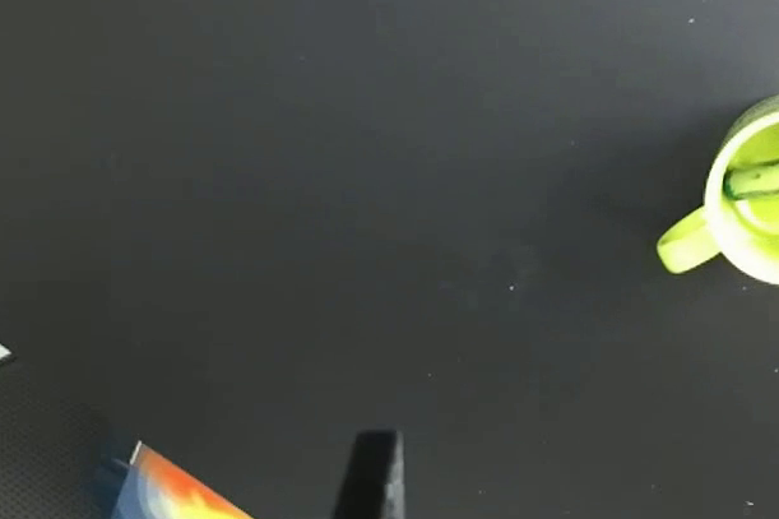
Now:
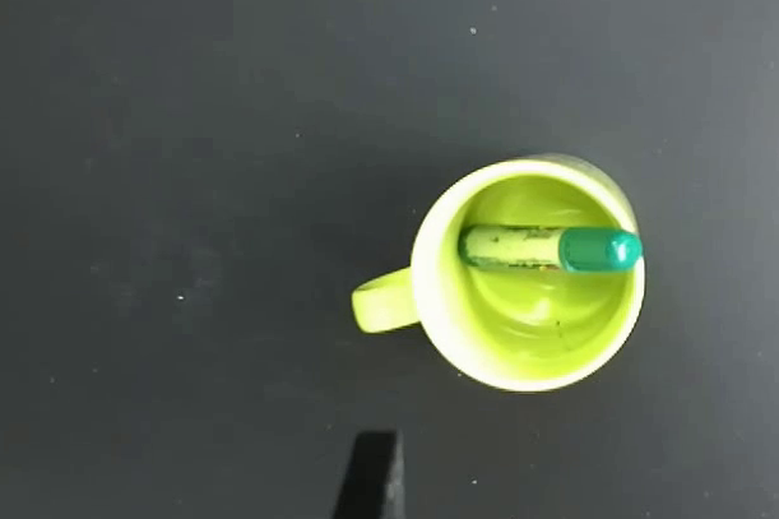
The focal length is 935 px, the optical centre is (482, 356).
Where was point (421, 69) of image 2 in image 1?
[658, 61]
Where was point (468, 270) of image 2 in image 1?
[736, 206]
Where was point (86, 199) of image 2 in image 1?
[424, 234]
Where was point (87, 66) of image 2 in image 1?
[404, 136]
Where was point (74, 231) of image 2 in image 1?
[421, 260]
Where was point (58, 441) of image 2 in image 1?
[442, 419]
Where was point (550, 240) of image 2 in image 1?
out of view
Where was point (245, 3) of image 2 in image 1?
[511, 54]
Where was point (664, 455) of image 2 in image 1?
out of view
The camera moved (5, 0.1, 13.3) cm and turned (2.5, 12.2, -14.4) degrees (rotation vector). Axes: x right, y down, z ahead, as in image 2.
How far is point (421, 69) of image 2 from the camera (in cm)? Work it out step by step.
Match in image 1: (658, 61)
Lens distortion: small
Corrected for the turn = (658, 61) rotated by (-2.5, -12.2, 14.4) degrees = (518, 138)
Shift in x = 518 - 421 = 97 px
Pixels from centre = 518 - 482 = 36 px
Depth = (focal length * move right - pixels from centre * move ahead) / shift = (935 * 5 - 36 * 13.3) / 97 = (4675 - 478.8) / 97 = 4196.2 / 97 = 43.3 cm
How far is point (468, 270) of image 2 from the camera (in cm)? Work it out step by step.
Match in image 1: (736, 206)
Lens distortion: small
Corrected for the turn = (736, 206) rotated by (-2.5, -12.2, 14.4) degrees = (555, 293)
Shift in x = 555 - 468 = 87 px
Pixels from centre = 555 - 482 = 73 px
Depth = (focal length * move right - pixels from centre * move ahead) / shift = (935 * 5 - 73 * 13.3) / 87 = (4675 - 970.9) / 87 = 3704.1 / 87 = 42.6 cm
